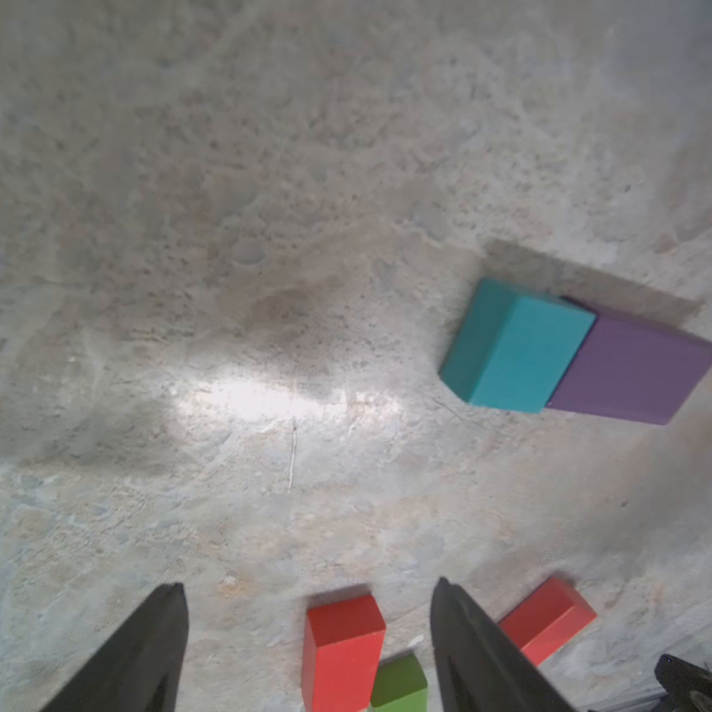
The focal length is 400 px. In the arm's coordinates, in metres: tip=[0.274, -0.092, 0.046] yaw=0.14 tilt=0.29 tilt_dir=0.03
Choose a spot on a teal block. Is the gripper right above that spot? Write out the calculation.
Teal block: pixel (523, 332)
Spot straight below the gripper: (280, 490)
Offset right in the image ≈ 0.060 m
Offset up in the image ≈ 0.049 m
Image right, in the arm's axes = (cos(yaw), sin(yaw)) = (cos(0.14), sin(0.14)) = (0.990, 0.140)
Image up, in the arm's axes = (-sin(yaw), cos(yaw)) = (-0.140, 0.990)
Move = offset right · image right + offset up · image up = 0.060 · (0.990, 0.140) + 0.049 · (-0.140, 0.990) = (0.053, 0.057) m
New position = tip + move = (0.274, -0.092) + (0.053, 0.057) = (0.327, -0.035) m
Distance to move = √(0.053² + 0.057²) = 0.078 m
Lined up (within 0.02 m)? 0.078 ≥ 0.02, so no
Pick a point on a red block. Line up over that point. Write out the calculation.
Red block: pixel (554, 614)
Spot straight below the gripper: (280, 490)
Offset right in the image ≈ 0.129 m
Offset up in the image ≈ -0.098 m
Image right, in the arm's axes = (cos(yaw), sin(yaw)) = (cos(0.14), sin(0.14)) = (0.990, 0.140)
Image up, in the arm's axes = (-sin(yaw), cos(yaw)) = (-0.140, 0.990)
Move = offset right · image right + offset up · image up = 0.129 · (0.990, 0.140) + (-0.098) · (-0.140, 0.990) = (0.141, -0.079) m
New position = tip + move = (0.274, -0.092) + (0.141, -0.079) = (0.415, -0.171) m
Distance to move = √(0.141² + (-0.079)²) = 0.162 m
Lined up before moving (within 0.02 m)? 0.162 ≥ 0.02, so no
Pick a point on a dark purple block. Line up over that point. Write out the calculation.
Dark purple block: pixel (641, 364)
Spot straight below the gripper: (280, 490)
Offset right in the image ≈ 0.108 m
Offset up in the image ≈ 0.034 m
Image right, in the arm's axes = (cos(yaw), sin(yaw)) = (cos(0.14), sin(0.14)) = (0.990, 0.140)
Image up, in the arm's axes = (-sin(yaw), cos(yaw)) = (-0.140, 0.990)
Move = offset right · image right + offset up · image up = 0.108 · (0.990, 0.140) + 0.034 · (-0.140, 0.990) = (0.102, 0.049) m
New position = tip + move = (0.274, -0.092) + (0.102, 0.049) = (0.376, -0.043) m
Distance to move = √(0.102² + 0.049²) = 0.113 m
Lined up before moving (within 0.02 m)? 0.113 ≥ 0.02, so no
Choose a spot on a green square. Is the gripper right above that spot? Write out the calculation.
Green square: pixel (400, 680)
Spot straight below the gripper: (280, 490)
Offset right in the image ≈ 0.052 m
Offset up in the image ≈ -0.123 m
Image right, in the arm's axes = (cos(yaw), sin(yaw)) = (cos(0.14), sin(0.14)) = (0.990, 0.140)
Image up, in the arm's axes = (-sin(yaw), cos(yaw)) = (-0.140, 0.990)
Move = offset right · image right + offset up · image up = 0.052 · (0.990, 0.140) + (-0.123) · (-0.140, 0.990) = (0.069, -0.114) m
New position = tip + move = (0.274, -0.092) + (0.069, -0.114) = (0.343, -0.206) m
Distance to move = √(0.069² + (-0.114)²) = 0.133 m
Lined up (within 0.02 m)? 0.133 ≥ 0.02, so no
